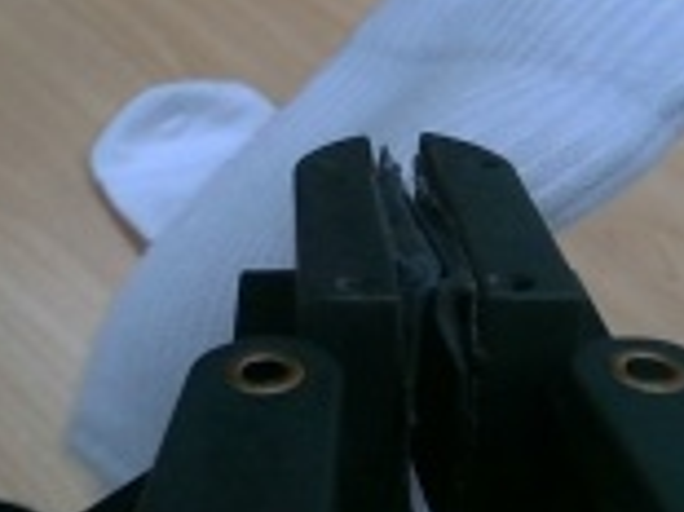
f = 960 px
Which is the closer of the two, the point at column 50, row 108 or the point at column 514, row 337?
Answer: the point at column 514, row 337
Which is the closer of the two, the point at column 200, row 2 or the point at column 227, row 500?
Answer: the point at column 227, row 500
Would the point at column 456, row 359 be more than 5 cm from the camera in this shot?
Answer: yes
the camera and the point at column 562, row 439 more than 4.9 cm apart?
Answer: yes
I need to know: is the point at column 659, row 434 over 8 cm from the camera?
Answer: no
